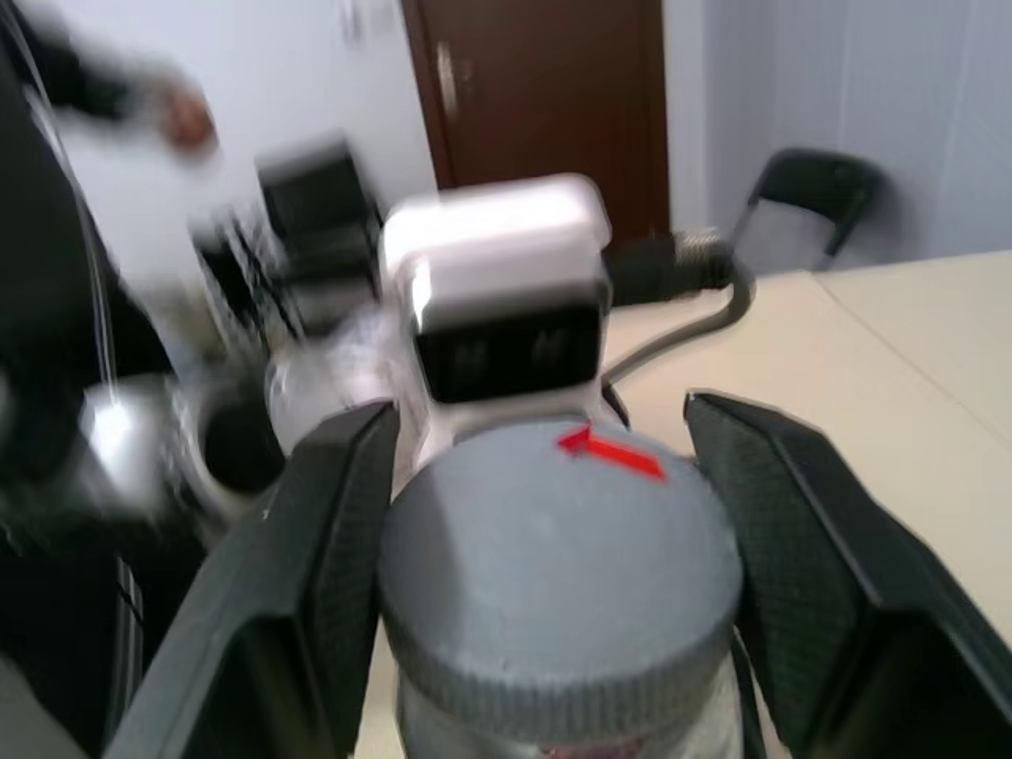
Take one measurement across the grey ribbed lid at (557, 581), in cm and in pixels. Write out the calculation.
Real size ≈ 4.4 cm
Endpoints: (380, 581), (740, 581)
Size in the image = 740 − 380 = 360 px
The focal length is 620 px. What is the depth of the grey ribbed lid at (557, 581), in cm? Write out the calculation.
Distance = focal length × real size ÷ size in the image = 620 × 4.4 ÷ 360 = 7.6 cm
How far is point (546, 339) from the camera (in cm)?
13.5
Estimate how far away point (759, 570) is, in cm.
7.7
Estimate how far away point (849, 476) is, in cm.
6.9
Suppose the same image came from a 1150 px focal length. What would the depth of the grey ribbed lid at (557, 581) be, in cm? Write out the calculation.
Distance = focal length × real size ÷ size in the image = 1150 × 4.4 ÷ 360 = 14.1 cm
